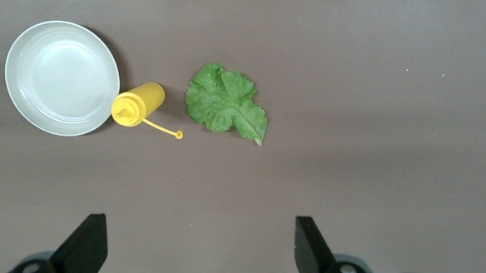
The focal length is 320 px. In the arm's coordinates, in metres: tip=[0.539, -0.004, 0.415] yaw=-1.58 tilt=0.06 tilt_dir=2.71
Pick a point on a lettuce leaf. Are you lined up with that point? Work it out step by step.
Lettuce leaf: at (218, 100)
Spot straight below the gripper: (222, 100)
Gap right in the image ≈ -0.008 m
Gap up in the image ≈ -0.001 m
Image right, in the arm's axes = (cos(yaw), sin(yaw)) = (cos(-1.58), sin(-1.58)) = (-0.009, -1.000)
Image up, in the arm's axes = (-sin(yaw), cos(yaw)) = (1.000, -0.009)
Move = gap right * image right + gap up * image up = -0.008 * (-0.009, -1.000) + (-0.001) * (1.000, -0.009) = (-0.001, 0.008) m
Target = tip + move = (0.539, -0.004) + (-0.001, 0.008) = (0.538, 0.004) m
Distance to move = sqrt((-0.001)^2 + 0.008^2) = 0.008 m
Lined up (within 0.02 m)? 0.008 < 0.02, so yes
